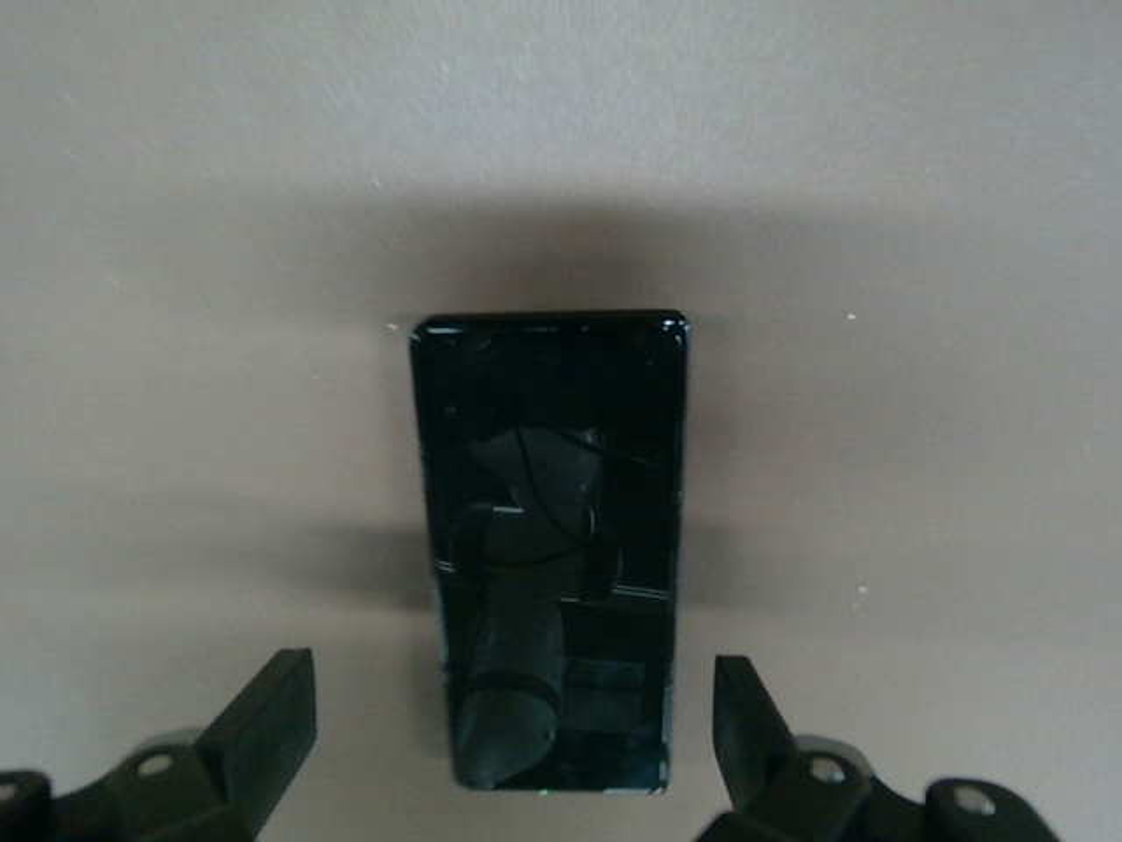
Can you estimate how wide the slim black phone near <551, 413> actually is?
roughly 0.068 meters
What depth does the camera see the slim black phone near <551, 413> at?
roughly 0.175 meters
